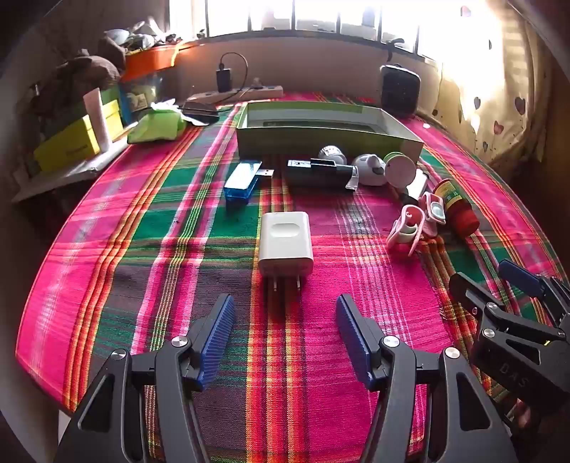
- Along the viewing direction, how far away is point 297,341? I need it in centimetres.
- Its depth is about 11.0 centimetres.
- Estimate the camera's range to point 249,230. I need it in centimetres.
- Close to 16.5 centimetres.
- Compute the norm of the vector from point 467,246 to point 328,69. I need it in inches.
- Estimated: 26.1 inches.
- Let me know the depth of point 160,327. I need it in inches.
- Maybe 4.4 inches.
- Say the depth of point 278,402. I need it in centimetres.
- 8.8 centimetres, roughly.
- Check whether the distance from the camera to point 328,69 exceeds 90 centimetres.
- no
